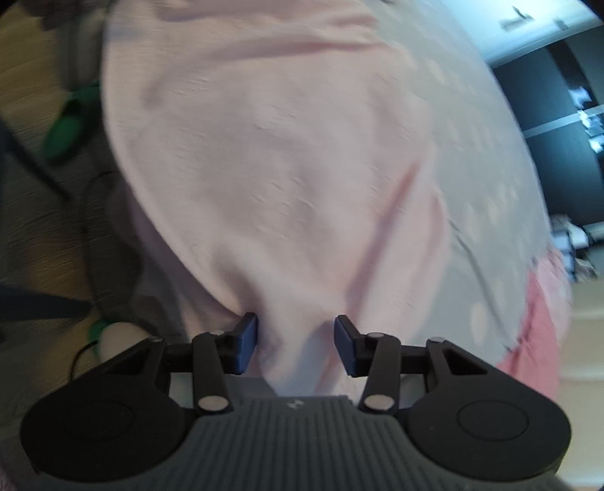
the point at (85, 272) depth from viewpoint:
53.9 cm
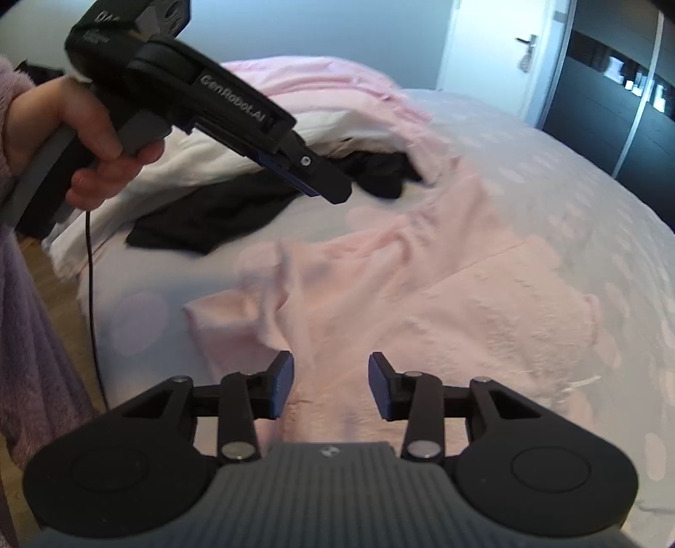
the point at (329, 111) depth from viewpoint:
39.0 cm
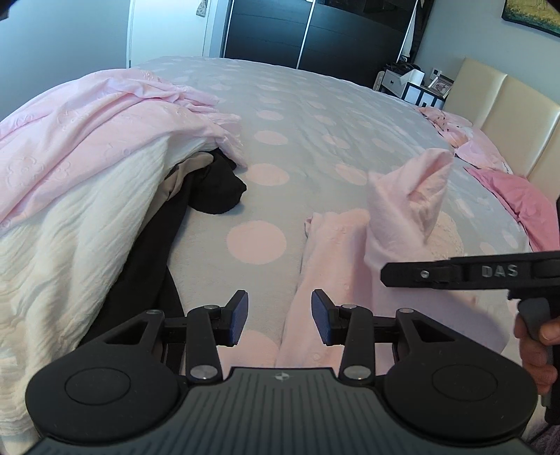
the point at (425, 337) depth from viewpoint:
7.9 cm
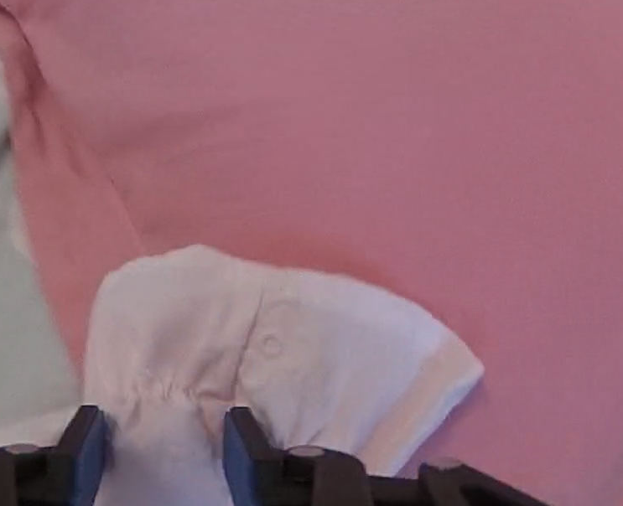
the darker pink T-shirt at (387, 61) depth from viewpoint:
24.3 cm
